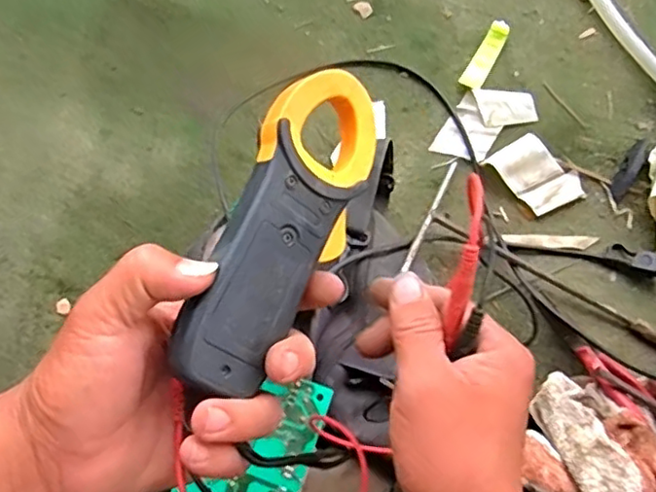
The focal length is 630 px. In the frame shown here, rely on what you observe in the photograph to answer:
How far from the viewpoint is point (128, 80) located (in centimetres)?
74.1

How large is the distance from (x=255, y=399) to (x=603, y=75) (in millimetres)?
625

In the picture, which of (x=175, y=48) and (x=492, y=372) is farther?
(x=175, y=48)

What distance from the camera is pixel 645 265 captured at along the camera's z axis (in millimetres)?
655

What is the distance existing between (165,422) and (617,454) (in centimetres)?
39.0

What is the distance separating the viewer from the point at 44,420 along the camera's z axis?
278 mm

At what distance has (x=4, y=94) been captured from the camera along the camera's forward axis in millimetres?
756

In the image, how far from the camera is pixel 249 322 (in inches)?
11.79

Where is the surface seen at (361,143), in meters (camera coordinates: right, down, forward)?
(0.019, -0.057, 0.350)

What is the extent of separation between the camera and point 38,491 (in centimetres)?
28.2

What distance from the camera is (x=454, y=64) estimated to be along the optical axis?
0.74m

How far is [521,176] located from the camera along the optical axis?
2.244ft

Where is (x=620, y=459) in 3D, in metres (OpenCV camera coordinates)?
(0.241, 0.176, 0.520)

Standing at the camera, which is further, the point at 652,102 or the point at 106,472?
the point at 652,102

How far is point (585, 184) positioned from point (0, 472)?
2.055ft

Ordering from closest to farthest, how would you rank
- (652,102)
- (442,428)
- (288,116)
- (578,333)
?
(442,428), (288,116), (578,333), (652,102)

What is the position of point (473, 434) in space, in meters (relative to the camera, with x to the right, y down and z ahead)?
(0.066, 0.085, 0.286)

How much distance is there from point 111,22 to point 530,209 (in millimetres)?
536

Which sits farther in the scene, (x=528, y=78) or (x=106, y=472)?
(x=528, y=78)

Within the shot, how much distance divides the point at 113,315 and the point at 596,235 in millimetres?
558

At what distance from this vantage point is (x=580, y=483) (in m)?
0.52

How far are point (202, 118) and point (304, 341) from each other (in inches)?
18.44

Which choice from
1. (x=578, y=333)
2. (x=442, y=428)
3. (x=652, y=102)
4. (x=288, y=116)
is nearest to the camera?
(x=442, y=428)
